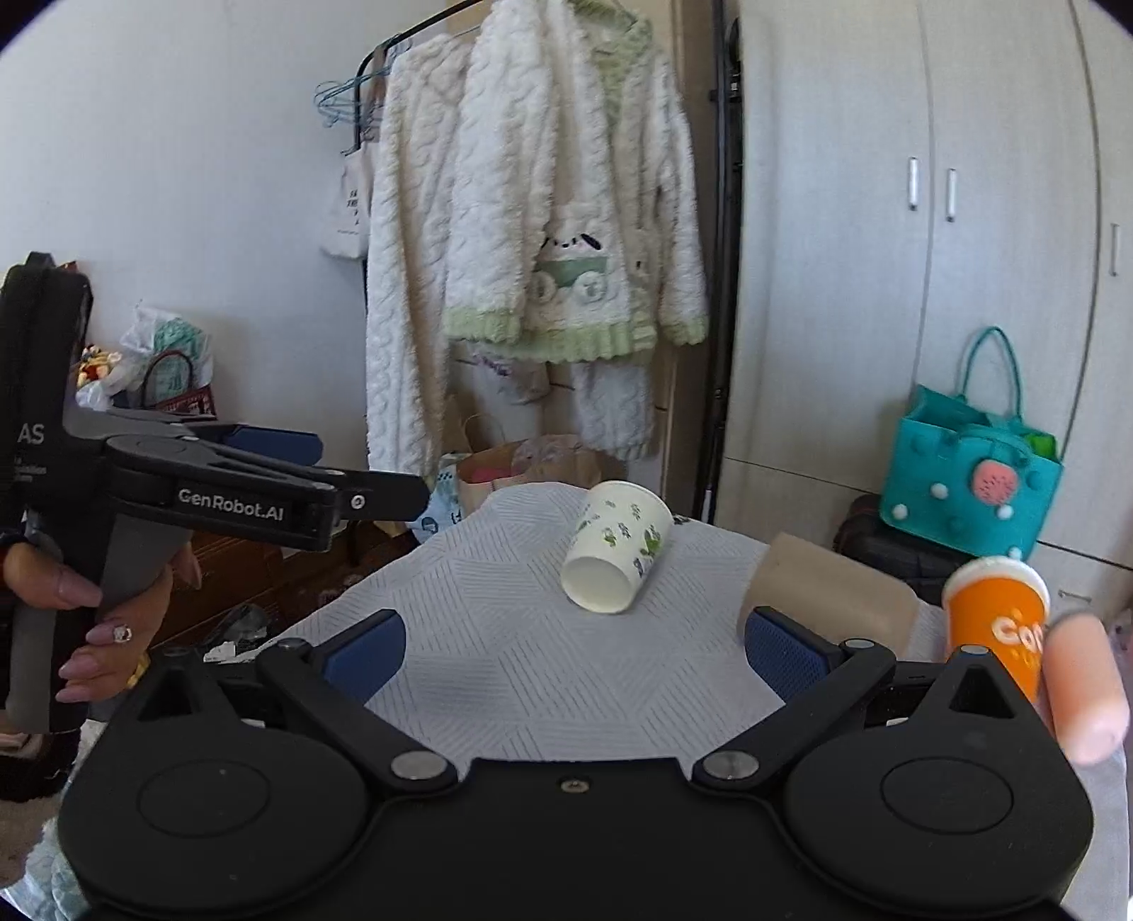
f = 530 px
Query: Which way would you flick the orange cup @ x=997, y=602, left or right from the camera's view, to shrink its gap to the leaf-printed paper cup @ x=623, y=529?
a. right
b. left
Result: b. left
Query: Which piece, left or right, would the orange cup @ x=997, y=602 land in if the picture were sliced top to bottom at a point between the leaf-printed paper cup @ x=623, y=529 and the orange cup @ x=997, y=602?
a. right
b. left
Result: a. right
